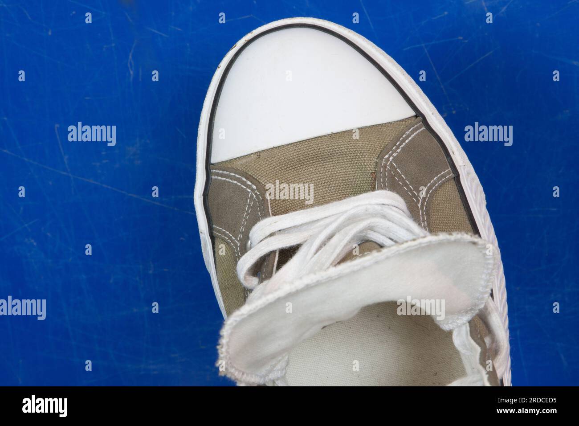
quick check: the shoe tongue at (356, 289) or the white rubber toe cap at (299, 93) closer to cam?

shoe tongue

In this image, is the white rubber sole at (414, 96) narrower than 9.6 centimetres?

No

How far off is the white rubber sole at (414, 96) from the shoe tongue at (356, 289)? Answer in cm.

11.0

